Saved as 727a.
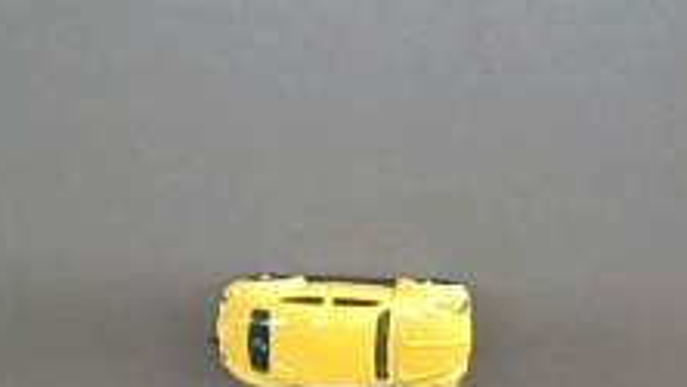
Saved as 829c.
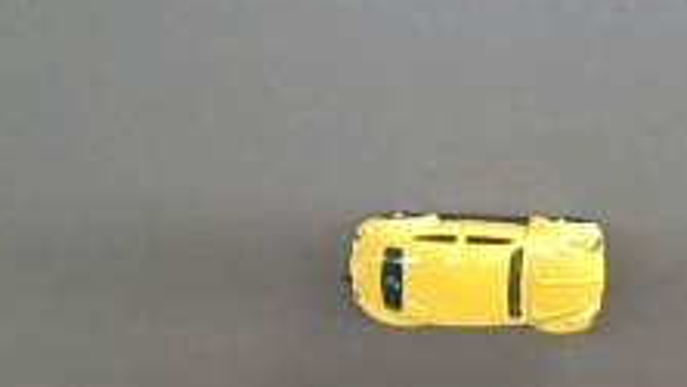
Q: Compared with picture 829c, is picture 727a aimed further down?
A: no
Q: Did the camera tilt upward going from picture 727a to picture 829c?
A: no
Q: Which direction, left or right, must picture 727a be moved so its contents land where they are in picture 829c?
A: right
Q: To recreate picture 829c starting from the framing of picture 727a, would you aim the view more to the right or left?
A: left
